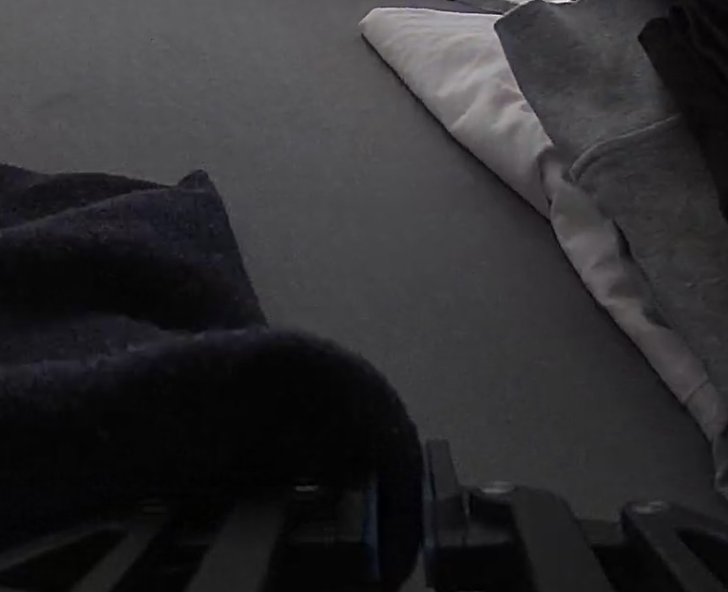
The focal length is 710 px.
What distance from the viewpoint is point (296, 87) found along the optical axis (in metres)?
0.363

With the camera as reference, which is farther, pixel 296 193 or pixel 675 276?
pixel 296 193

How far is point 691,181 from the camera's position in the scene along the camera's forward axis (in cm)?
25.2

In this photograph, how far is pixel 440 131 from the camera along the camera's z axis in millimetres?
376

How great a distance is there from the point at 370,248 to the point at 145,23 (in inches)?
7.94

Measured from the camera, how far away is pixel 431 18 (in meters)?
0.429

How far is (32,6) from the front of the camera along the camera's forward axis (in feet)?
1.145

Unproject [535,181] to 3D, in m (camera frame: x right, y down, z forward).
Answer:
(0.083, -0.055, 0.332)

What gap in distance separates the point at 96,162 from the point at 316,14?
22.1 centimetres

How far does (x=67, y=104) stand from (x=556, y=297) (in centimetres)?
23.9

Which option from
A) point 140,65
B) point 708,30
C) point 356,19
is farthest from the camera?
point 356,19

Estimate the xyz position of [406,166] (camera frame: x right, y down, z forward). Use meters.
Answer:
(0.020, -0.063, 0.341)

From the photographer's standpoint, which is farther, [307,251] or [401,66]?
[401,66]

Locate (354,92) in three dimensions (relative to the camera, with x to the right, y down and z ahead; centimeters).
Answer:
(-0.6, -11.1, 37.7)

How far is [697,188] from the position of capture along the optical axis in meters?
0.251

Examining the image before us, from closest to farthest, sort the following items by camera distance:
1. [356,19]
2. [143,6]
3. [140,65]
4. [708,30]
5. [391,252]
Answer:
[708,30], [391,252], [140,65], [143,6], [356,19]

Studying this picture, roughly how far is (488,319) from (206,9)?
26.2cm

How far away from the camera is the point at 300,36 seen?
409 mm

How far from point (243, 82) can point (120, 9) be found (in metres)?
0.098

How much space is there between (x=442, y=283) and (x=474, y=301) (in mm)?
15

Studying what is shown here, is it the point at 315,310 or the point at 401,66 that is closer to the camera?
the point at 315,310

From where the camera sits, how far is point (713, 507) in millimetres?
241

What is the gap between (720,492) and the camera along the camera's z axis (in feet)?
0.810
